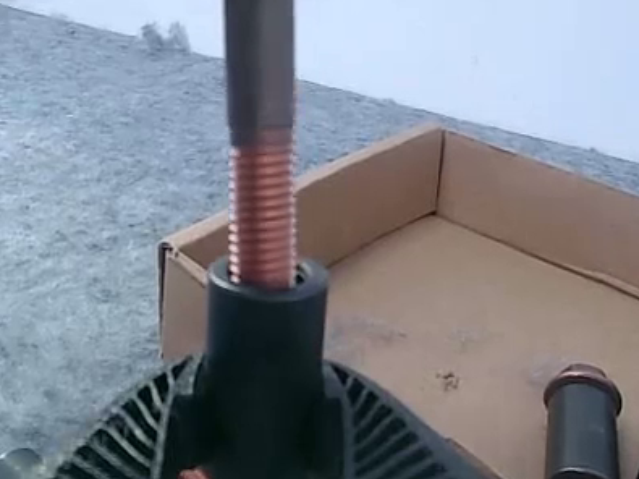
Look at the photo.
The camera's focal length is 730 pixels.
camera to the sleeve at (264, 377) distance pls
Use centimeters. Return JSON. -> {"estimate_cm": 10.6}
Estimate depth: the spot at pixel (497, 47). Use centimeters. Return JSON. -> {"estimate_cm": 41.3}
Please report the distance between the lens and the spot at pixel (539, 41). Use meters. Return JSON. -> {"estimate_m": 0.401}
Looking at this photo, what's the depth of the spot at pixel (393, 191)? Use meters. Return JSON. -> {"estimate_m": 0.293}
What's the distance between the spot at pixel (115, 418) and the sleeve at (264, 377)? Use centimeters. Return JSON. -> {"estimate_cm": 2.1}
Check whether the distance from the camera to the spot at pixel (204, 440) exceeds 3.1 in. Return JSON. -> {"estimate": true}
